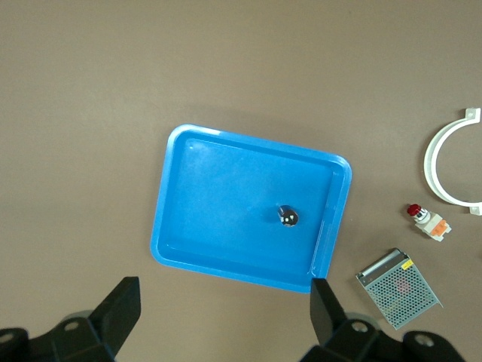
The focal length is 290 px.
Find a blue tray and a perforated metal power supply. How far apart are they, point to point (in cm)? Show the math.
Blue tray: pixel (227, 181), depth ≈ 55.3 cm
Perforated metal power supply: pixel (392, 280), depth ≈ 54.2 cm
Offset across the image ≈ 36.2 cm
Depth offset = 55.3 − 54.2 = 1.1 cm
Straight-line distance = √(offset across the image² + depth offset²) = √(36.2² + 1.1²) = 36.2 cm
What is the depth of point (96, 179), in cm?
55.1
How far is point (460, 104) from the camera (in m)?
0.539
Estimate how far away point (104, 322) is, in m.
0.115
